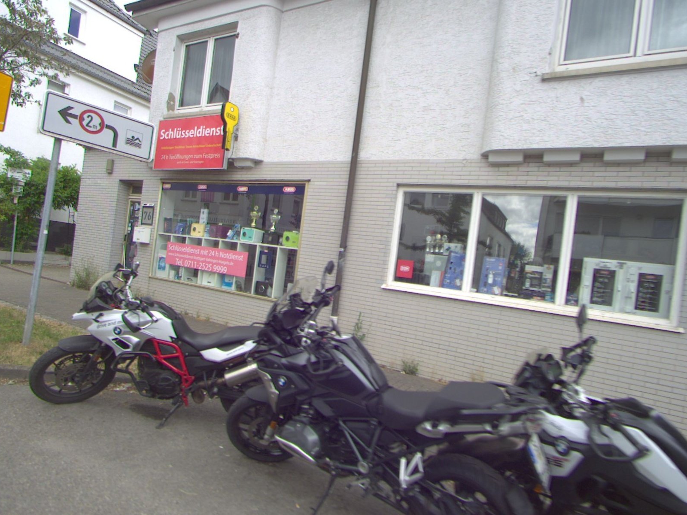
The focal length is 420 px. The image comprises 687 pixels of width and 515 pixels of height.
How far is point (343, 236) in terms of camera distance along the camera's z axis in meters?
6.64

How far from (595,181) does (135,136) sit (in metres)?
5.80

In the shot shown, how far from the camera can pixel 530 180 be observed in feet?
18.0

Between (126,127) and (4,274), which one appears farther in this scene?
(4,274)

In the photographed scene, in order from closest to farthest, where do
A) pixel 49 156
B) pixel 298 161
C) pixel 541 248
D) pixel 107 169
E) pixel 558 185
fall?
1. pixel 558 185
2. pixel 298 161
3. pixel 541 248
4. pixel 107 169
5. pixel 49 156

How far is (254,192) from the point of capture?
7.81 meters

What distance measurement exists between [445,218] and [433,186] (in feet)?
12.1

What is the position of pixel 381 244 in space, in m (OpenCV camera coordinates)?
(0.58, -0.18, 6.44)

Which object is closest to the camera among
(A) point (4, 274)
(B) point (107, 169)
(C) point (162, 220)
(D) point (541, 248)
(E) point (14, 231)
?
(D) point (541, 248)

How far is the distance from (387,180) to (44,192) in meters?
12.5

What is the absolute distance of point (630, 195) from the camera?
5.05 m

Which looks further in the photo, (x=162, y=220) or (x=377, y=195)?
(x=162, y=220)

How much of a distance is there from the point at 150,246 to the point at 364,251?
5.24 meters

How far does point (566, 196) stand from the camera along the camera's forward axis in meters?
5.38

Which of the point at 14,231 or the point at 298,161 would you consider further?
the point at 14,231

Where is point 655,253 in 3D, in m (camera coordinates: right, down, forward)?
(5.68, -0.07, 7.76)

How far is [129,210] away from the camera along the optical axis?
1014 centimetres

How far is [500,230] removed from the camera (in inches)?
357

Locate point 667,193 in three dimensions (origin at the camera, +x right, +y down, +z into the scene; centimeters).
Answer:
(366, -69, 485)

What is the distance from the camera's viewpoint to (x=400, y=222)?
21.1 feet

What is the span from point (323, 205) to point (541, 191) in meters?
3.25

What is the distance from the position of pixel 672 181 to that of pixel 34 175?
1668 centimetres

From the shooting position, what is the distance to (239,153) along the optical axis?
25.5ft
